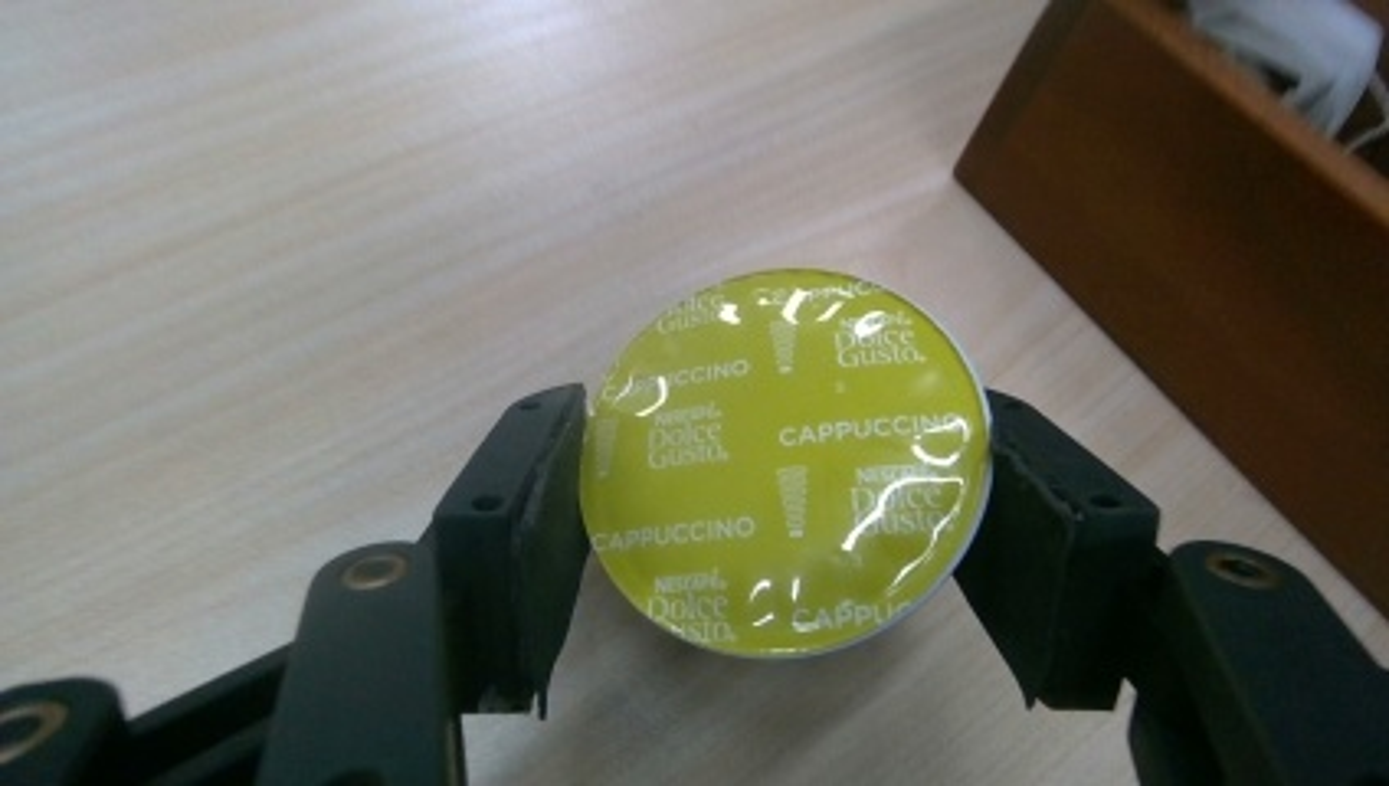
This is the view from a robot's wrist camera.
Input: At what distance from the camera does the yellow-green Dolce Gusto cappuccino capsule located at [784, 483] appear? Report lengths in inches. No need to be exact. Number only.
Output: 3
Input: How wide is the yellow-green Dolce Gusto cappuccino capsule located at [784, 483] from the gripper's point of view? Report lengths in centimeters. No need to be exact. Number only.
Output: 5
